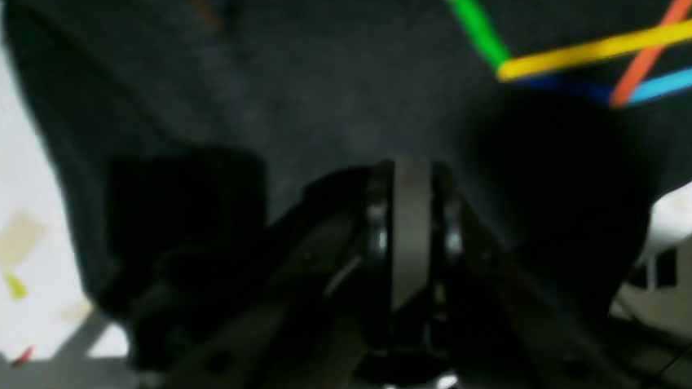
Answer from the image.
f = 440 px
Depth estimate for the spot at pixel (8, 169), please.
6.7 in.

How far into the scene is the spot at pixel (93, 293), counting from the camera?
6.6 in.

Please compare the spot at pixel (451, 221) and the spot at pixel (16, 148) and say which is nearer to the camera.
The spot at pixel (451, 221).

